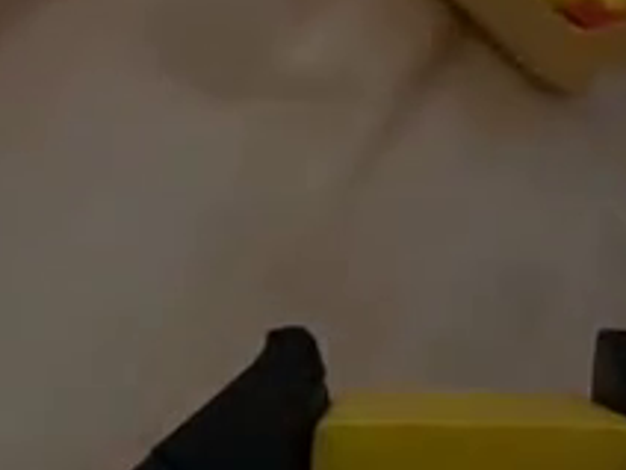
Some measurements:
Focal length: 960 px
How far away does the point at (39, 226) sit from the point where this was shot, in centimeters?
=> 27.4 centimeters
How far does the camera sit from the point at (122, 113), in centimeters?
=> 30.7 centimeters
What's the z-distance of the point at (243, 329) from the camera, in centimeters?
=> 29.0 centimeters
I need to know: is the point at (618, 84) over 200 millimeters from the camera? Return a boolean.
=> true
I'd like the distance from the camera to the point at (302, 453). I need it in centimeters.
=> 8.2 centimeters
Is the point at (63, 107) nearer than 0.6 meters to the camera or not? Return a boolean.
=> true
